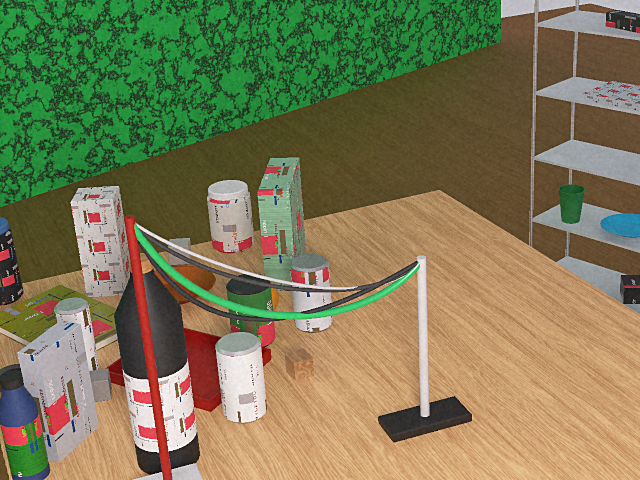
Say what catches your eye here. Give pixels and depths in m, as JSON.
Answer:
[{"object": "box", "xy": [281, 217], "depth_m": 1.842}, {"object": "block", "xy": [299, 364], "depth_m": 1.605}]

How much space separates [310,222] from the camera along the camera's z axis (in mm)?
2194

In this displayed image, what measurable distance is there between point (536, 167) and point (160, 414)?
335.8 cm

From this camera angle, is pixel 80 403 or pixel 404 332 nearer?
pixel 80 403

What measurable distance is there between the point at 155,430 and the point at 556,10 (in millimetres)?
6473

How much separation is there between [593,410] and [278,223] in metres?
0.654

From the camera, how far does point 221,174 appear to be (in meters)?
4.593

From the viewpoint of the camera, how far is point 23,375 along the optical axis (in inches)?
55.46

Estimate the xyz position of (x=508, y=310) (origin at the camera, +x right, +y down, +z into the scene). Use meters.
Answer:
(0.328, 0.122, 1.782)

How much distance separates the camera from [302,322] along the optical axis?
174.4 centimetres

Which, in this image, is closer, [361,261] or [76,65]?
[361,261]

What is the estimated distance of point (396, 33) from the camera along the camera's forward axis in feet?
19.137

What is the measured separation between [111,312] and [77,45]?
2868 millimetres

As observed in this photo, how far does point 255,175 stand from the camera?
4554 mm

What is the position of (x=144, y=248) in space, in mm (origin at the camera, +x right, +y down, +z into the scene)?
(-211, 10, 1231)

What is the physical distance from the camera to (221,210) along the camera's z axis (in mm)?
2030

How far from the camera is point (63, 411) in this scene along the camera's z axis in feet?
4.744

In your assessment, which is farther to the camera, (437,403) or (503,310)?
(503,310)
